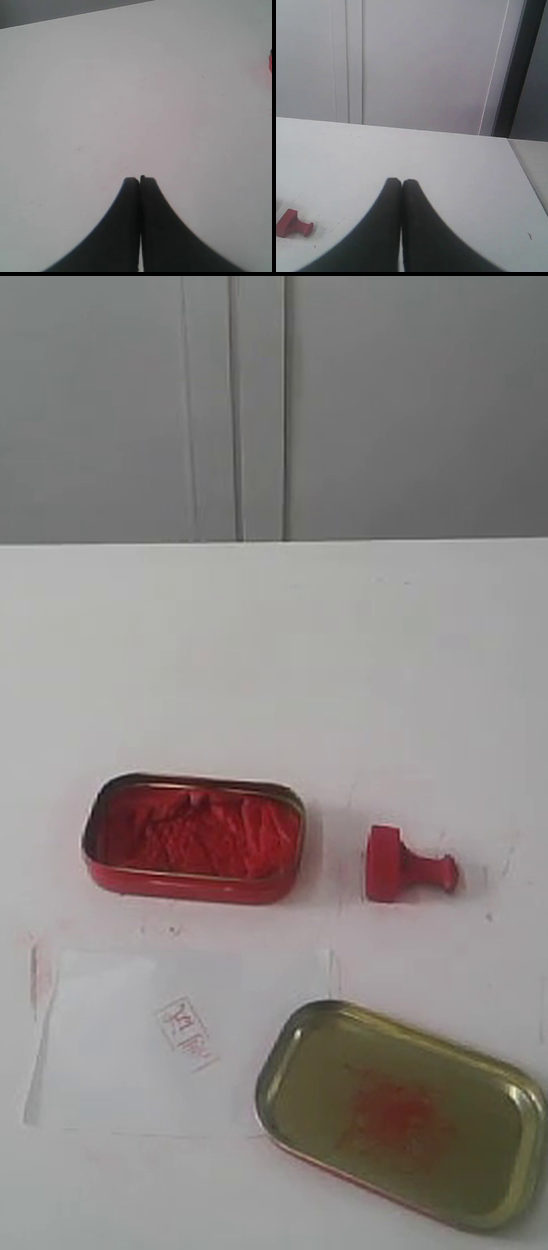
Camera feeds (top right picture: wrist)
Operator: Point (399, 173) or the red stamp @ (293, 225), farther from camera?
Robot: point (399, 173)
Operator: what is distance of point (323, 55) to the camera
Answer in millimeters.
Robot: 1001mm
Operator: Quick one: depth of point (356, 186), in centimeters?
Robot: 60.0cm
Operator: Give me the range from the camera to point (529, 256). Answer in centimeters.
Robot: 48.0cm
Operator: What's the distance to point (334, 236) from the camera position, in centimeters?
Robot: 48.2cm
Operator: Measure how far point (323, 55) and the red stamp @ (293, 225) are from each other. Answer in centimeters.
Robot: 69.4cm
